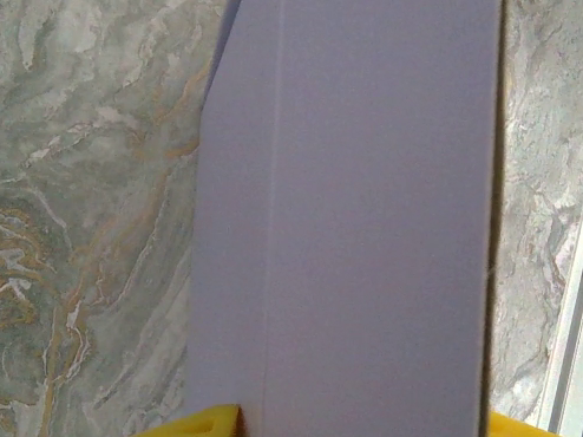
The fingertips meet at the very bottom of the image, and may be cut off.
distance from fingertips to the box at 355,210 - 2.1 inches.
